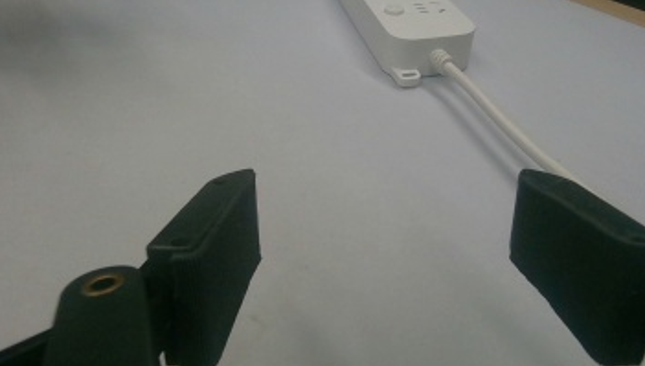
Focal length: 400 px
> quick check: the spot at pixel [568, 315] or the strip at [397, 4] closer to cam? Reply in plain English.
The spot at pixel [568, 315] is in front.
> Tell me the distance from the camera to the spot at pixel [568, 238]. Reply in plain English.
It's 3.2 in away.
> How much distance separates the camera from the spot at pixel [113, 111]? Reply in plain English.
Close to 10.0 in.
